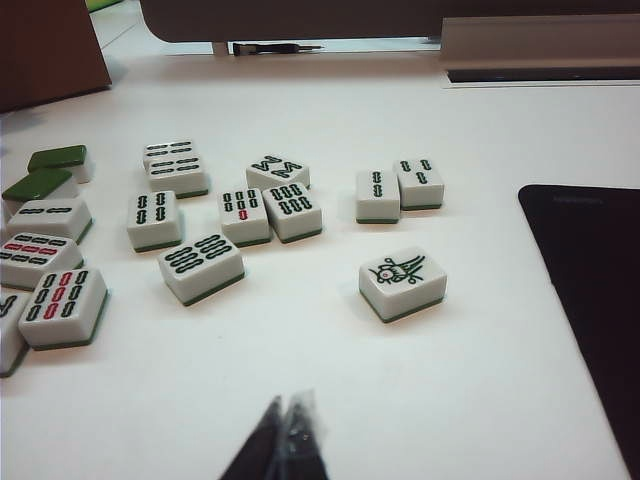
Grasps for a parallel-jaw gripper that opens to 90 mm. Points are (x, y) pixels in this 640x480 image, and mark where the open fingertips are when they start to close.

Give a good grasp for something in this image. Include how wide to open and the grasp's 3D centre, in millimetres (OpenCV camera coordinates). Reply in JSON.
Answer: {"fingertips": [[330, 294], [443, 258]], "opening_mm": 82, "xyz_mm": [39, 22, 292]}

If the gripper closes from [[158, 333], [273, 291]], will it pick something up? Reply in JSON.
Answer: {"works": false, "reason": "misses"}

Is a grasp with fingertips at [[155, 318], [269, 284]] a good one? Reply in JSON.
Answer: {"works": false, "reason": "slips"}

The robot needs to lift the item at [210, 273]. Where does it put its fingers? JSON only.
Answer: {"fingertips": [[154, 291], [249, 259]]}

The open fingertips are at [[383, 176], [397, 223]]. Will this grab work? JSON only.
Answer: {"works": true}

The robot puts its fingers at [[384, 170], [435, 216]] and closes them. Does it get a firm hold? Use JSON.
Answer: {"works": true}

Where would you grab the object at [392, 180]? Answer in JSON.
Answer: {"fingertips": [[343, 196], [455, 201]]}

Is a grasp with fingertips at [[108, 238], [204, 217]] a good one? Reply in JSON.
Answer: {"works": true}

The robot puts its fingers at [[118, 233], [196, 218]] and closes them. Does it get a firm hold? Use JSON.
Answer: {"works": true}

